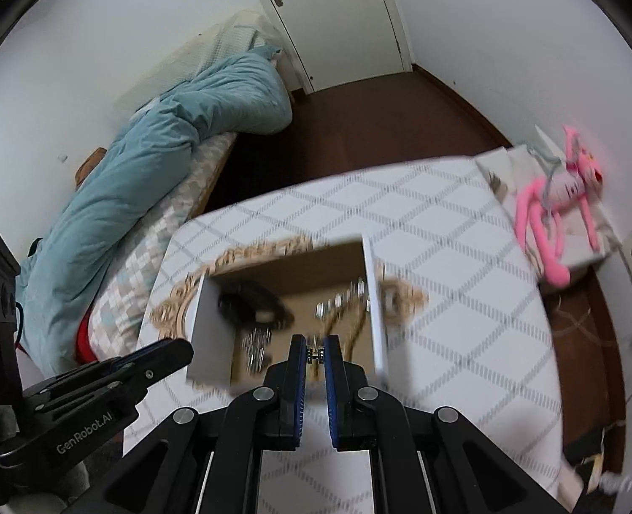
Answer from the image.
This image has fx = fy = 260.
- How much distance separates the camera from the spot at column 157, row 333 in inches? Leave out the unit.
= 13.4
- Who's closer to the camera, the spot at column 261, row 79 or the spot at column 365, row 438?
= spot at column 365, row 438
- Which one is more in the foreground, the spot at column 322, row 225 or the spot at column 390, row 302?
= spot at column 390, row 302
- Depth to the spot at column 153, row 460, please. In inches, please. Leave out the unit.
= 1.6
- Estimate how far from the lens the spot at column 323, row 110 is. In inches, please. Leave out the unit.
= 62.3
- How far is the spot at column 390, row 302 to the spot at column 365, row 438 in inches? Leave out the unit.
= 8.1
- how far is it the spot at column 323, row 110 to the spot at column 157, row 333
In inches, please. Leave out the unit.
= 66.9
